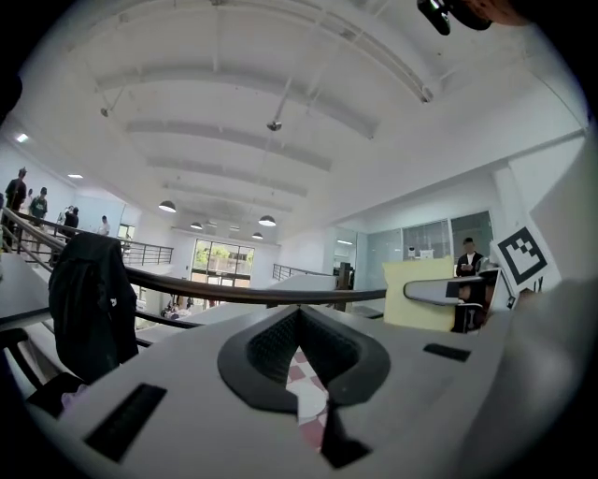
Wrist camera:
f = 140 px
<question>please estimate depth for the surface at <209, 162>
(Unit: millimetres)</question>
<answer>3257 millimetres</answer>
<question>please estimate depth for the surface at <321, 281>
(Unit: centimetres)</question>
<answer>234.3 centimetres</answer>
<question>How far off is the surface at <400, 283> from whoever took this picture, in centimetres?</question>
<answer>18.0 centimetres</answer>
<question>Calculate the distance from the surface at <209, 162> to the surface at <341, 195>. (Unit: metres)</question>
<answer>3.591 metres</answer>
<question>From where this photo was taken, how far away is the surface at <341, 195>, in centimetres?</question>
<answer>283.7 centimetres</answer>
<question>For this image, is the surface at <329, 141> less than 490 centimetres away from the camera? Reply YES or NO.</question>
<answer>YES</answer>
